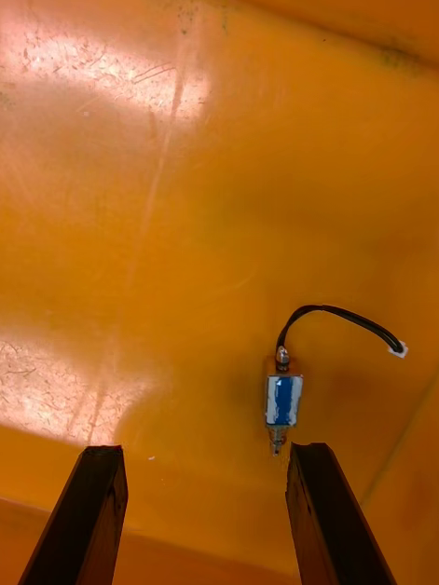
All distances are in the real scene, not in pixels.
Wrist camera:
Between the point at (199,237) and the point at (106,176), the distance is 46 mm.
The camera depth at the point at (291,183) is 151 mm.
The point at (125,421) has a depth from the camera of 188 mm.
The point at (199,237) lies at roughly 158 mm from the camera.
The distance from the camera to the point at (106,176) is 151 mm.
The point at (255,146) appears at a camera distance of 146 mm.
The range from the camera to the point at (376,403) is 182 mm.
